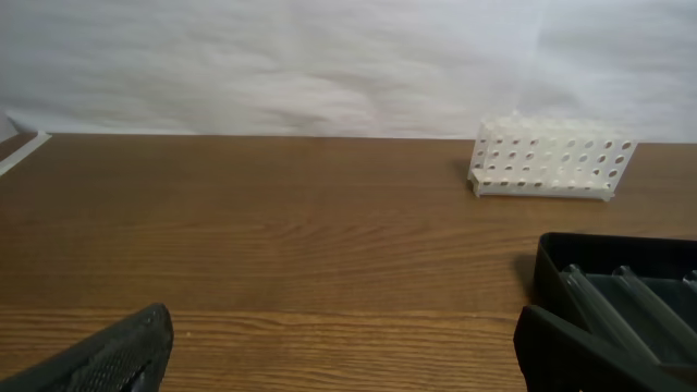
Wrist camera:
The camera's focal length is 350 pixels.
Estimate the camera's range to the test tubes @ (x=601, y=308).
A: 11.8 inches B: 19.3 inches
A
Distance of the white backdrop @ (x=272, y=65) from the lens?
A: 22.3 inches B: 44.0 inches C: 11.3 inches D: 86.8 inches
A
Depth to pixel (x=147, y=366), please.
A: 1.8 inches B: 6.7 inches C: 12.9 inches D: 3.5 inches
D
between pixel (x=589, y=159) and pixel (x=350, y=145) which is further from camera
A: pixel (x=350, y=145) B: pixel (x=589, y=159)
A
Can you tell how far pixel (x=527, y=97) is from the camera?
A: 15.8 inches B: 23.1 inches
B
